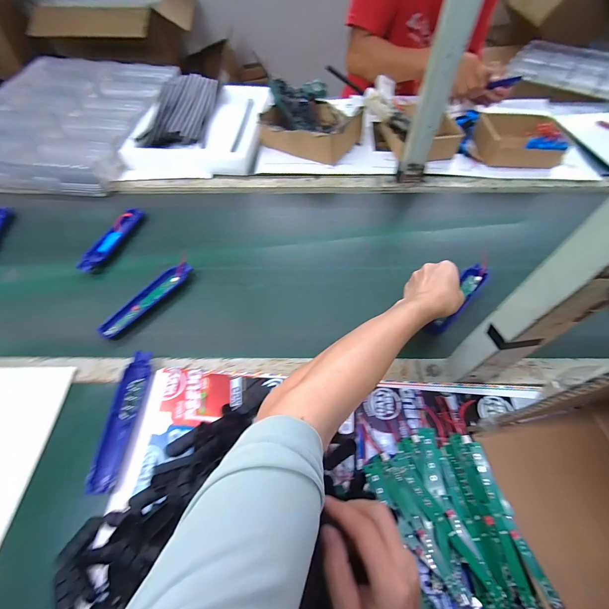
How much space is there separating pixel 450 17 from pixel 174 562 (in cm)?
68.7

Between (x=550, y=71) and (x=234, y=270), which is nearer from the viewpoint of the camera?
(x=234, y=270)

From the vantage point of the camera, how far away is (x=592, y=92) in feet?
3.555

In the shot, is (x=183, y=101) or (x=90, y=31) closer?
(x=183, y=101)

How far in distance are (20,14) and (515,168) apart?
96.79 inches

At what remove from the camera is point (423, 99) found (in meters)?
0.536

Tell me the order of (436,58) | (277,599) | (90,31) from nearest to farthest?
1. (277,599)
2. (436,58)
3. (90,31)

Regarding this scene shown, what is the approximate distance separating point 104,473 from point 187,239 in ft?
1.303

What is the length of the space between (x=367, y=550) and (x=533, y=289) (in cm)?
26.7

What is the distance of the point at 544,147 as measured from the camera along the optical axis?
0.657 meters

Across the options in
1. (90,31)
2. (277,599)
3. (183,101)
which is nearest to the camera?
(277,599)

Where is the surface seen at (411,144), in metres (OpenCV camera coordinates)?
(0.218, -0.325, 0.601)

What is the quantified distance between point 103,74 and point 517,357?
4.224 feet

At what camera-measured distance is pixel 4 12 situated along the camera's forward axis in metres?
1.491

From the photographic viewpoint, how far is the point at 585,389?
21.8 centimetres

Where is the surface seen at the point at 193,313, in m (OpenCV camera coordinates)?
(-0.198, 0.016, 0.528)

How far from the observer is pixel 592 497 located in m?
0.368

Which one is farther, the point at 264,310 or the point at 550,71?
the point at 550,71

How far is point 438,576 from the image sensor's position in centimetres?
29.4

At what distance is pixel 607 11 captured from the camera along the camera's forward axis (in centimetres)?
151.5

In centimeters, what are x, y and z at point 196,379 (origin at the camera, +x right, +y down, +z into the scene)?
(-14.8, 10.4, 40.8)

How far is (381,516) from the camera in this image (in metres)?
0.261

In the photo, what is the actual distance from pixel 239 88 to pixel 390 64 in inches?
16.80
